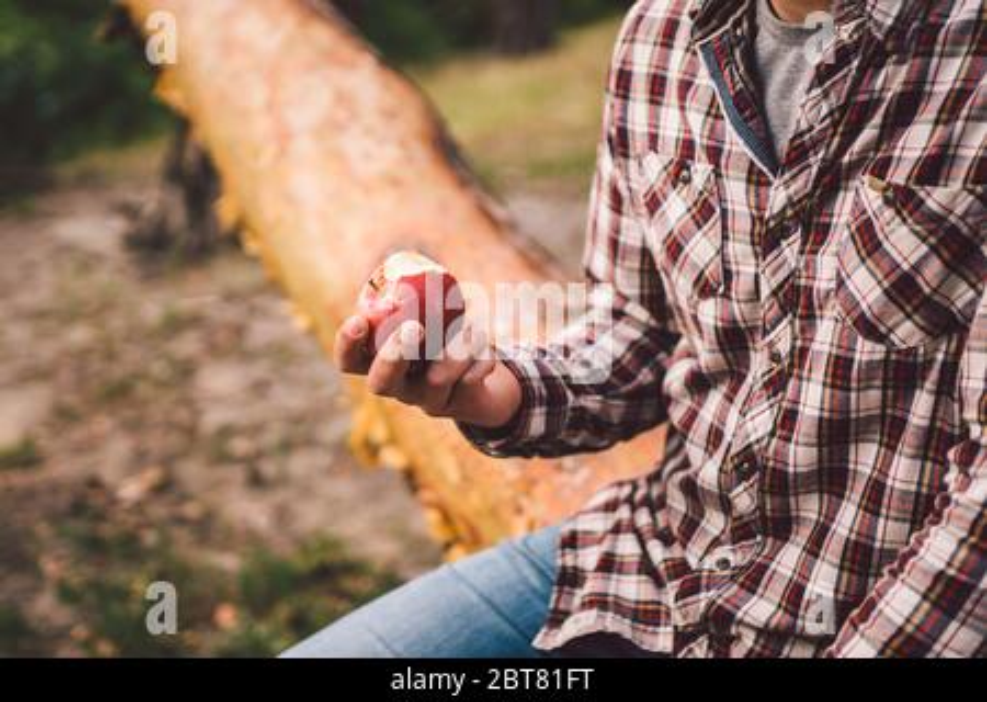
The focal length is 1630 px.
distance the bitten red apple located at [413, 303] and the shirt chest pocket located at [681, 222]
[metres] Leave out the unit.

0.22

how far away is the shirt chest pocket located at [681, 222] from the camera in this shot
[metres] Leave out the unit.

1.26

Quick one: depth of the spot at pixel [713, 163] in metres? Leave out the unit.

1.23

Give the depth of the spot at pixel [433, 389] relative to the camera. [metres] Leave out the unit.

1.20

